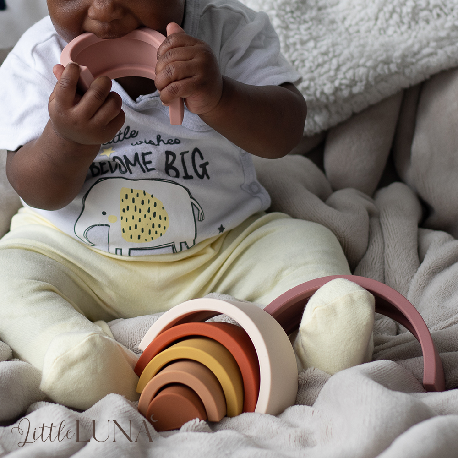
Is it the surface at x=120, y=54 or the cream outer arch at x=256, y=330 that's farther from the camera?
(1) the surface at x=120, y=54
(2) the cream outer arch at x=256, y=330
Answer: (1) the surface at x=120, y=54
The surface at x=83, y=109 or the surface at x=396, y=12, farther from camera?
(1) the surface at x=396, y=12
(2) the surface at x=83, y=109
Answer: (1) the surface at x=396, y=12
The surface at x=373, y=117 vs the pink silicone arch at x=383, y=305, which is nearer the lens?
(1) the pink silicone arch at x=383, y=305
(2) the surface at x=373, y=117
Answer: (1) the pink silicone arch at x=383, y=305
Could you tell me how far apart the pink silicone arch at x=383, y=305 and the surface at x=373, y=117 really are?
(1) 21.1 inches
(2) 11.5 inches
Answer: (2) 11.5 inches
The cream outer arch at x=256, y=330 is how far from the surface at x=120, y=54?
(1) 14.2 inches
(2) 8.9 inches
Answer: (2) 8.9 inches
